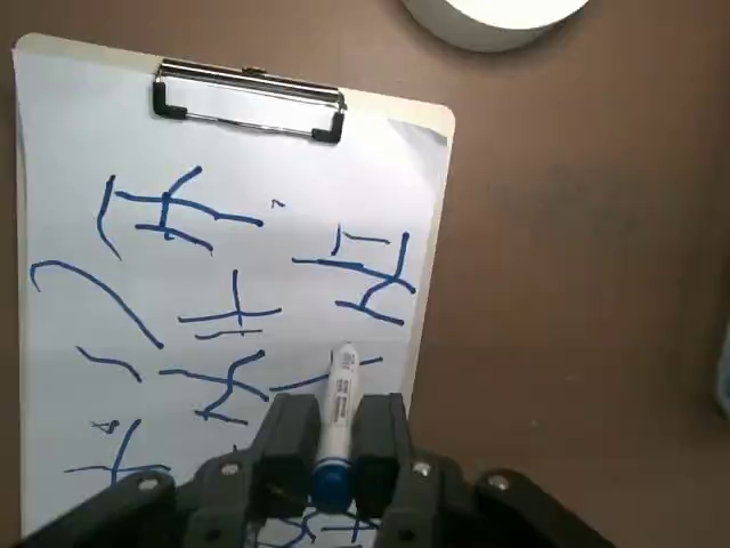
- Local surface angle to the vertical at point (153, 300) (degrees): 90
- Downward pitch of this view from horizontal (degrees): 76
